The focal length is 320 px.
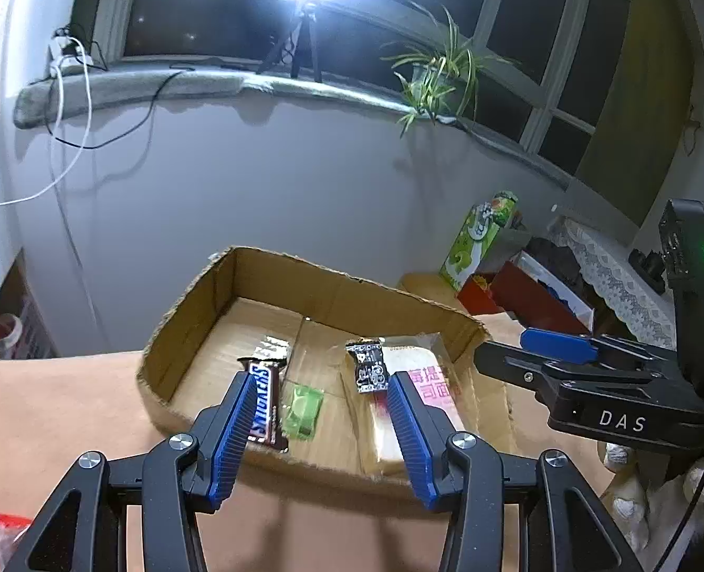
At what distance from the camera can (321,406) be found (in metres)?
0.248

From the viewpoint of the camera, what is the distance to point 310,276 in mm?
294

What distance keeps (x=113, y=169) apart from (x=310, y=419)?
53.6 centimetres

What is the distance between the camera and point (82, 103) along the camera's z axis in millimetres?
320

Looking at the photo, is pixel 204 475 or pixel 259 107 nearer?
pixel 204 475

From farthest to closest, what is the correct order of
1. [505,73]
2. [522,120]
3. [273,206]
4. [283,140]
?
[522,120] → [505,73] → [273,206] → [283,140]

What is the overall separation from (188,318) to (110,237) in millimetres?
463

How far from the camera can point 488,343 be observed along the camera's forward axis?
0.520ft

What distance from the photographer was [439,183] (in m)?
0.766

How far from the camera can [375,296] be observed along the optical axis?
29.9 cm

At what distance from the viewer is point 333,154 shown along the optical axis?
23.81 inches

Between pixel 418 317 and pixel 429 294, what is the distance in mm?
617

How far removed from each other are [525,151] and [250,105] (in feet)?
6.492

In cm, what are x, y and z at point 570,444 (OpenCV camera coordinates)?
(26.8, 18.4, 28.6)

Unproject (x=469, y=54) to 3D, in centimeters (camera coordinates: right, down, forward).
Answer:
(26.9, -50.2, 53.7)

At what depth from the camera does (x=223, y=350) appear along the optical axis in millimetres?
256

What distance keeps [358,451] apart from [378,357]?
2.95 inches

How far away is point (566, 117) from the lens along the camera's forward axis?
60.78 inches

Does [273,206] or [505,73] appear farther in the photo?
[505,73]

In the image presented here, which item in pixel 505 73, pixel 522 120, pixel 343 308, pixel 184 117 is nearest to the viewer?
pixel 343 308

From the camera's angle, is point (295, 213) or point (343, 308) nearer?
point (343, 308)

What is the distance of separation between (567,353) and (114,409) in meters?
0.326

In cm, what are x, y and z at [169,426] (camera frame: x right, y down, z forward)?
(-11.9, 9.3, 17.4)
